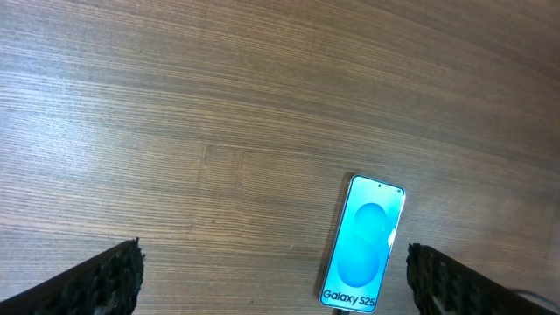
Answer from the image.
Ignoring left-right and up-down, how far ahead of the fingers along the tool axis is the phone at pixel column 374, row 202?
19.2cm
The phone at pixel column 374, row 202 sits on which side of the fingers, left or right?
right
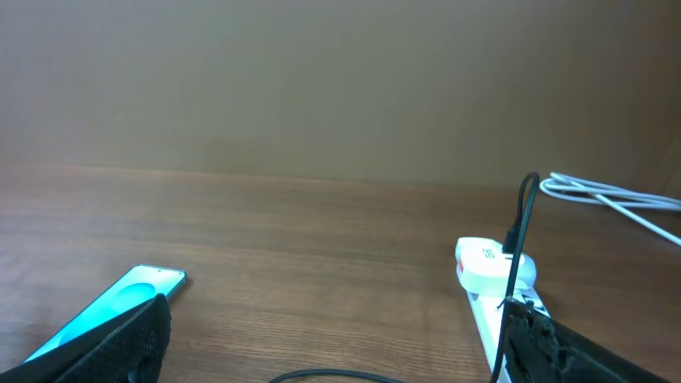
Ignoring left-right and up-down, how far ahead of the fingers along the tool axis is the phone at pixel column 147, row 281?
22.2cm
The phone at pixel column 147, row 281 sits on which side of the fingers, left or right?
left
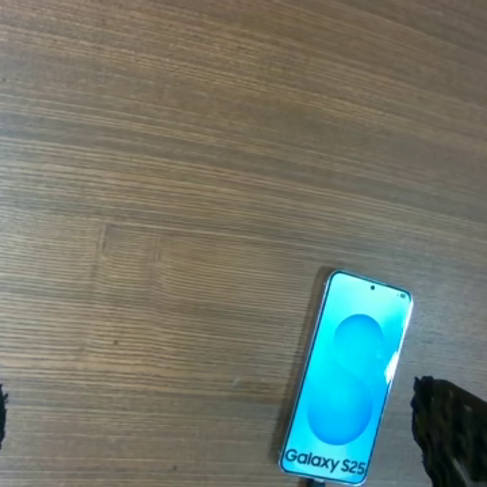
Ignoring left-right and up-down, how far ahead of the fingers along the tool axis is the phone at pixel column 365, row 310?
19.3cm
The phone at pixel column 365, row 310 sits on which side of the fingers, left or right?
right
